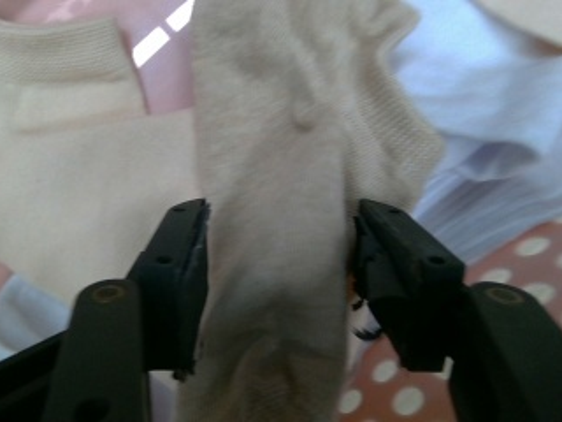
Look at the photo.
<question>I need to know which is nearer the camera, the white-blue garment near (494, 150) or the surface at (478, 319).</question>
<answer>the surface at (478, 319)</answer>
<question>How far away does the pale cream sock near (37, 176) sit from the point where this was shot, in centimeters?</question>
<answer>12.1 cm</answer>
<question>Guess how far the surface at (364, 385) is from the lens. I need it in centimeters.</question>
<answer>12.5 cm</answer>
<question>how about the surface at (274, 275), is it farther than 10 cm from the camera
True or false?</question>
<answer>false</answer>
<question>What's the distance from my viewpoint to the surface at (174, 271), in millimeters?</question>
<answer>69 mm</answer>
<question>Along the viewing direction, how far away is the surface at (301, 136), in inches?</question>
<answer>3.7 in</answer>
